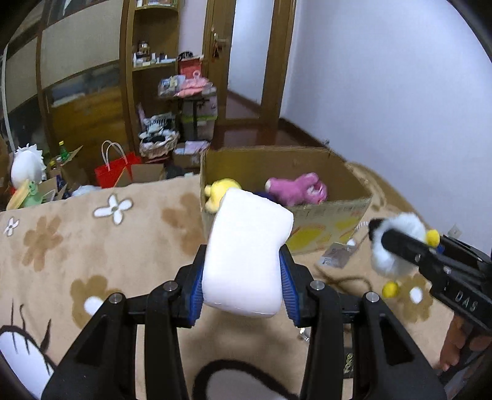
<question>With col = int(2 * x / width), which index would the open brown cardboard box at pixel (332,215) get, column 0 or column 1?</question>
<answer>Column 1.</answer>
<question>Which side of the frame, right or left, holds the open brown cardboard box at pixel (332,215)?</question>
<answer>Right.</answer>
